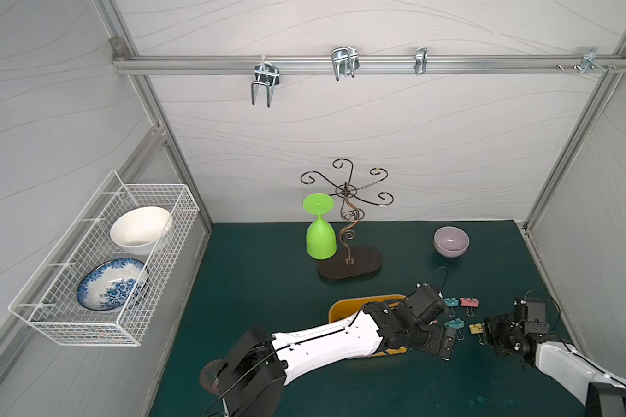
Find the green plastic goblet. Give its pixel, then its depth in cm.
(321, 242), 88.5 cm
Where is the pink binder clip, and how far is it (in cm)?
(469, 303), 100.7 cm
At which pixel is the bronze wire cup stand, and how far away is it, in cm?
(350, 261), 110.9 cm
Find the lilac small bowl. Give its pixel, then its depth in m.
(450, 242), 1.166 m
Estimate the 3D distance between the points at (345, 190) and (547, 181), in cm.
71.5
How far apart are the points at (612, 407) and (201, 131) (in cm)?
110.4
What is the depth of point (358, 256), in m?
1.118
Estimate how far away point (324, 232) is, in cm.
87.7
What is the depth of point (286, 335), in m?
0.497
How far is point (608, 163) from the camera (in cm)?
90.8
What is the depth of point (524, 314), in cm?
73.9
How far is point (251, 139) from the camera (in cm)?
100.8
